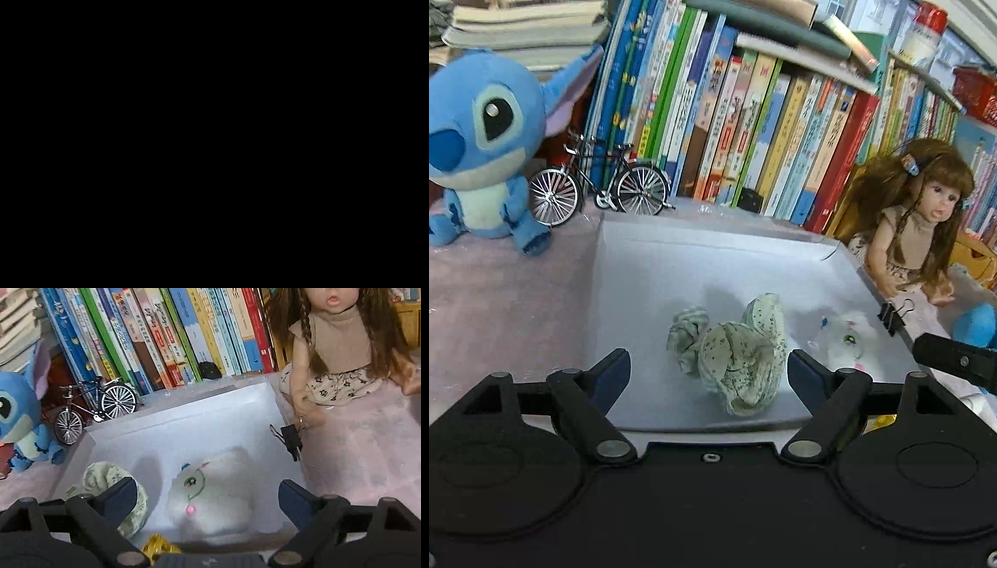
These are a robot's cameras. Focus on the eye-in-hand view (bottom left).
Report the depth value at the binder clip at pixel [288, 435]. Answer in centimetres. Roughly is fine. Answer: 25 centimetres.
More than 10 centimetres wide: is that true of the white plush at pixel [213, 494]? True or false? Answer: False.
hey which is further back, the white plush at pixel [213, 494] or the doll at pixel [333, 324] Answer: The doll.
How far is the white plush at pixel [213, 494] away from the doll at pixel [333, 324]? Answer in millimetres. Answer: 235 millimetres.
